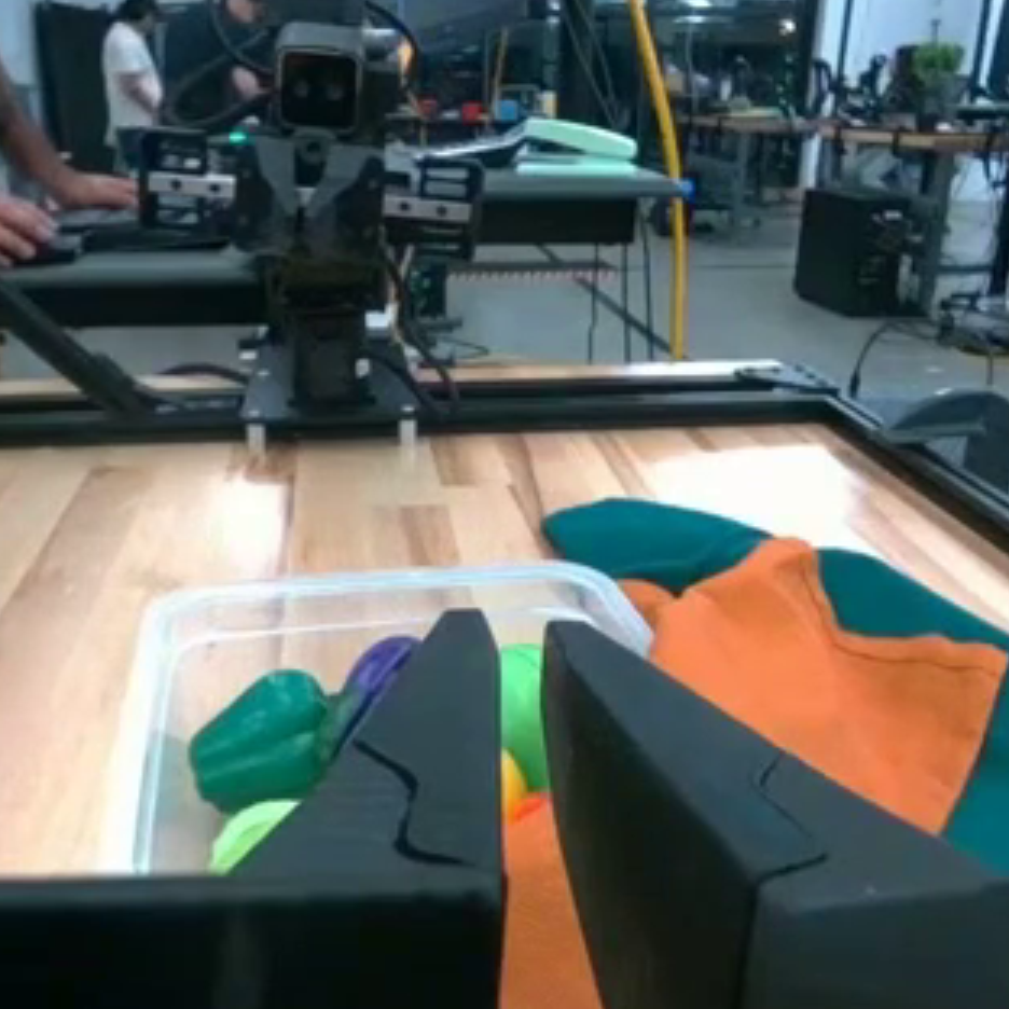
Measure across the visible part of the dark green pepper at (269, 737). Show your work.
Real size ≈ 4.6 cm
Opposite edges: (188, 756), (318, 727)
Size in pixels = √((318 - 188)² + (756 - 727)²) = 133 px
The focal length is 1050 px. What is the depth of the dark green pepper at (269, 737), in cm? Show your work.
Distance = focal length · real size / size in pixels = 1050 · 4.6 / 133 = 36.3 cm
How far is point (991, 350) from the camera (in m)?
4.441
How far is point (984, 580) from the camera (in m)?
0.536
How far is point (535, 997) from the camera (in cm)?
22.3
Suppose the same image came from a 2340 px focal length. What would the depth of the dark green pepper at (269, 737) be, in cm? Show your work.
Distance = focal length · real size / size in pixels = 2340 · 4.6 / 133 = 80.9 cm
